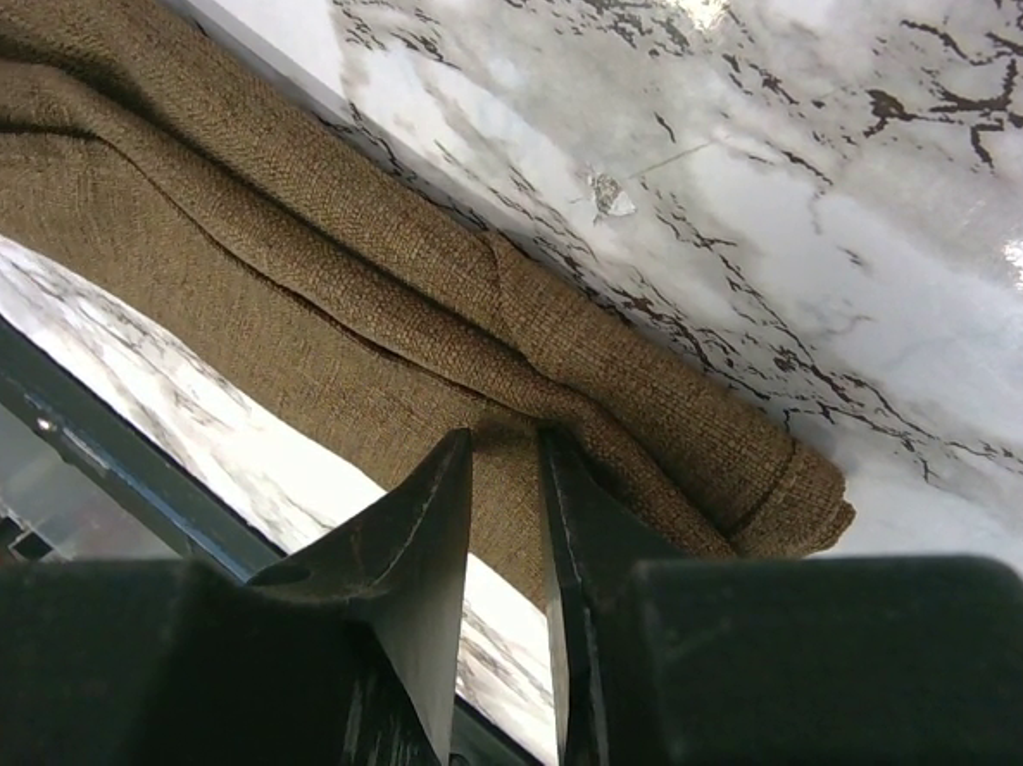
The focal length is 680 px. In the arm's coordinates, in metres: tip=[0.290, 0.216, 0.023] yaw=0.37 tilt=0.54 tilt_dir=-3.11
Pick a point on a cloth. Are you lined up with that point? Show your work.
Cloth: at (138, 157)
Where the gripper would land: (504, 445)
Offset right in the image ~ -0.089 m
Offset up in the image ~ 0.051 m
Image right, in the arm's axes = (cos(yaw), sin(yaw)) = (cos(0.37), sin(0.37)) = (0.932, 0.362)
Image up, in the arm's axes = (-sin(yaw), cos(yaw)) = (-0.362, 0.932)
Move = offset right * image right + offset up * image up = -0.089 * (0.932, 0.362) + 0.051 * (-0.362, 0.932) = (-0.101, 0.015) m
Target = tip + move = (0.290, 0.216) + (-0.101, 0.015) = (0.189, 0.231) m
Distance to move = sqrt((-0.101)**2 + 0.015**2) = 0.102 m
Lined up (within 0.02 m)? 0.102 >= 0.02, so no
